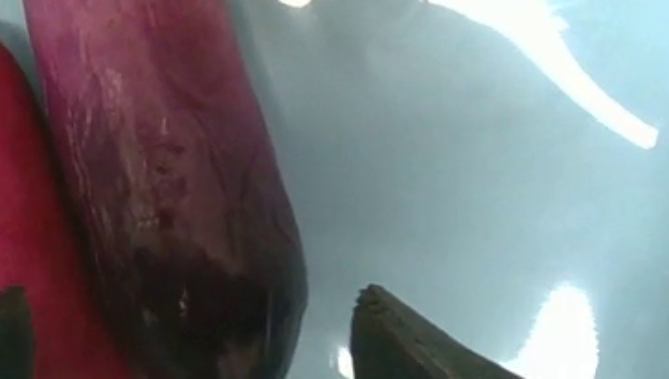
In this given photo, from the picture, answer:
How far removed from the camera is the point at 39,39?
0.15 m

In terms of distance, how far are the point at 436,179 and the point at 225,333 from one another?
6.3 cm

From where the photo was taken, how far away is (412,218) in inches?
7.57

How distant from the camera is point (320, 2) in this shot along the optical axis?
181 mm

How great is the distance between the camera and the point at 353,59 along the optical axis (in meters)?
0.18

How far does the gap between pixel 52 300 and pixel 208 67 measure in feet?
0.19

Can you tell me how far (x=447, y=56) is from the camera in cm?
18.3

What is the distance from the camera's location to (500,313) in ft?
0.64

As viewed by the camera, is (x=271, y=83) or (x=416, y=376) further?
(x=271, y=83)

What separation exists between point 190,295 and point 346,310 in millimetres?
54

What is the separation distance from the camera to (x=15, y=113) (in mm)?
161

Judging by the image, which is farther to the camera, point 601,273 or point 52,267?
point 601,273

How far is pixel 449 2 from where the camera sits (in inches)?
7.10

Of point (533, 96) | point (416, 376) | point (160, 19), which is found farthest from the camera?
point (533, 96)

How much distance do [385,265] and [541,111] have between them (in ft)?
0.16

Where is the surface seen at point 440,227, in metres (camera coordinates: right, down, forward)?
(0.024, 0.009, 0.192)

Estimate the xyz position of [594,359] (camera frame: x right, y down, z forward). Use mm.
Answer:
(59, 39, 197)

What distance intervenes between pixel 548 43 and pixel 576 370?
3.01 inches

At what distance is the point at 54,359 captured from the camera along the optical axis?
156 mm

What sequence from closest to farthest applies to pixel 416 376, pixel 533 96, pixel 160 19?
pixel 416 376 → pixel 160 19 → pixel 533 96

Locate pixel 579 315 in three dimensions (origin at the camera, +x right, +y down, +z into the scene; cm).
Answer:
(5.5, 2.9, 19.5)

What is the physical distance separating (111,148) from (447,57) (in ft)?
0.26

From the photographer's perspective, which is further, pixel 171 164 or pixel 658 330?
pixel 658 330
